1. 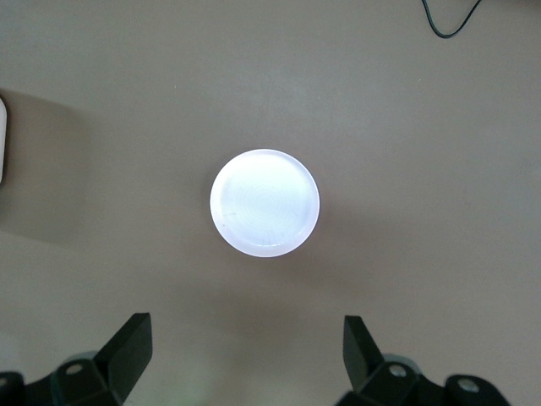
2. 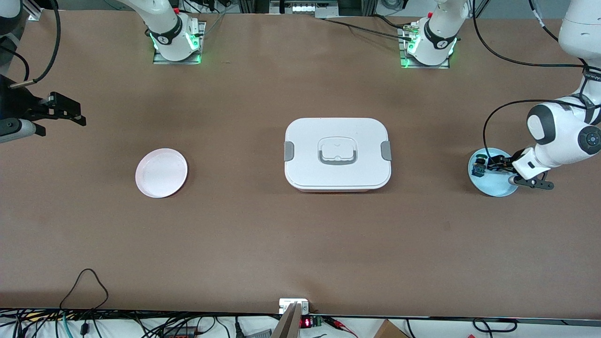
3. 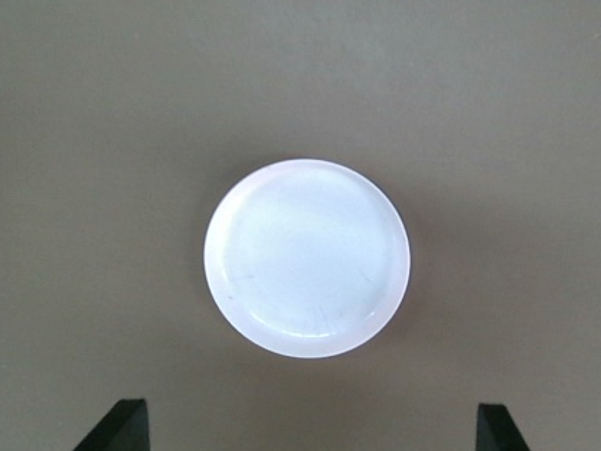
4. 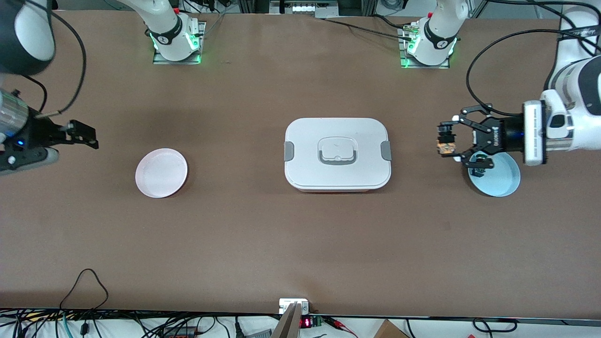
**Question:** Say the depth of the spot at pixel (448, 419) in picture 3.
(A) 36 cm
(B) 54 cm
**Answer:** (B) 54 cm

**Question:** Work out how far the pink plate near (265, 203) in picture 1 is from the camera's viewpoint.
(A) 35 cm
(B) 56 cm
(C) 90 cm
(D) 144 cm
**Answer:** (B) 56 cm

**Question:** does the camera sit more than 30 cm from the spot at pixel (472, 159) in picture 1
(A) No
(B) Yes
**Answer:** (B) Yes

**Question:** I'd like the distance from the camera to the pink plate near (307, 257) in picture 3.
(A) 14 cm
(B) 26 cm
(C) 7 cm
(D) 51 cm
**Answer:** (D) 51 cm

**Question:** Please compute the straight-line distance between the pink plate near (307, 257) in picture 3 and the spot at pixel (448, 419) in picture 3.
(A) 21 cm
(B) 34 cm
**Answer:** (A) 21 cm

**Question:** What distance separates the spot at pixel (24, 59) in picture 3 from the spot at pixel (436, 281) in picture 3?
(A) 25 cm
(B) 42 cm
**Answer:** (B) 42 cm

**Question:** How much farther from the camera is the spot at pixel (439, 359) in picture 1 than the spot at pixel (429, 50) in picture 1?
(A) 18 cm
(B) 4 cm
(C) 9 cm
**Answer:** (C) 9 cm

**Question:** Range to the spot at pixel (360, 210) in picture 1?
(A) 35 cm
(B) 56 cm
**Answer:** (B) 56 cm

